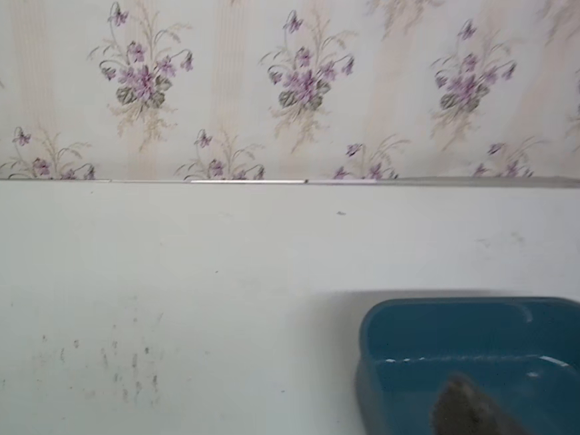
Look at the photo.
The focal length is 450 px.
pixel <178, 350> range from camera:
41.5 cm
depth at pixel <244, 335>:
44.2 cm
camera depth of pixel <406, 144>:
66.2 cm
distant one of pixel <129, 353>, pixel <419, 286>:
Pixel <419, 286>
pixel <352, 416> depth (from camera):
41.0 cm
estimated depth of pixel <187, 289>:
46.4 cm
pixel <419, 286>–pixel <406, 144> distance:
21.3 cm
